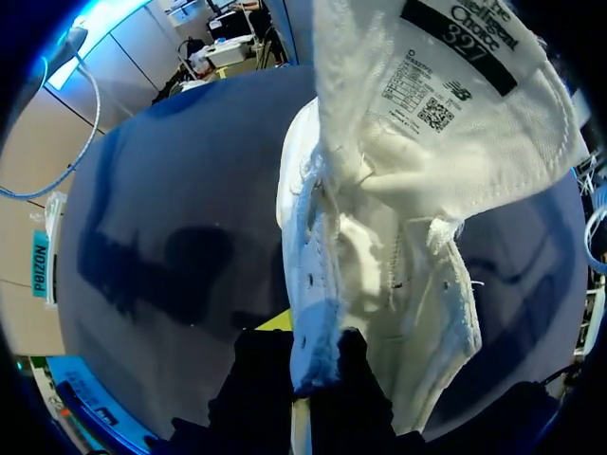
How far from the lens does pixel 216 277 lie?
17.4 centimetres

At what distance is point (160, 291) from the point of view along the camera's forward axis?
7.09 inches

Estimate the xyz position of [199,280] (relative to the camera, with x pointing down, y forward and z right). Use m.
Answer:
(0.047, 0.176, -0.101)

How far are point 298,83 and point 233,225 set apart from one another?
0.667 feet

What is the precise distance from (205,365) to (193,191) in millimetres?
189

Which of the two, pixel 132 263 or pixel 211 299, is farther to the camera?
pixel 132 263

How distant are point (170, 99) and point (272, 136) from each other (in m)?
0.284

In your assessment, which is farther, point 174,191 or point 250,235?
point 174,191

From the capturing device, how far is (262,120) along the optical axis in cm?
20.6

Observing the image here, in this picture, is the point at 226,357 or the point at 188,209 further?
the point at 188,209

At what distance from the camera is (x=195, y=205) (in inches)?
7.66

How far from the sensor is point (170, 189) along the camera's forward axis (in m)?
0.207

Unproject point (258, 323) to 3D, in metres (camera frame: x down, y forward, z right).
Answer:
(0.080, 0.159, -0.038)

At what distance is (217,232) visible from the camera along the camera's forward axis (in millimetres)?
183

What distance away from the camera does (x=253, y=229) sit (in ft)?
0.585

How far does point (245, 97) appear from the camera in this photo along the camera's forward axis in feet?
0.731

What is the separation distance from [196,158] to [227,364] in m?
0.232

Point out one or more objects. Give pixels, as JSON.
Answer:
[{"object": "tongue", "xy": [447, 104]}]
